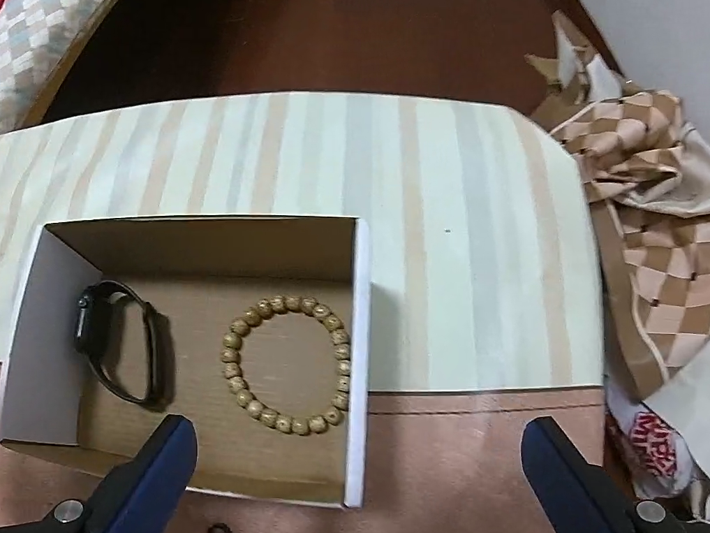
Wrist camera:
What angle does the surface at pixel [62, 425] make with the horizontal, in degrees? 89 degrees.
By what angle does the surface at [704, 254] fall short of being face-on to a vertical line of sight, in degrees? 43 degrees.
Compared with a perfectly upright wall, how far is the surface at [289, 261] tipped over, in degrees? 4 degrees.
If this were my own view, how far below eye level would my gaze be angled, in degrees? 67 degrees.
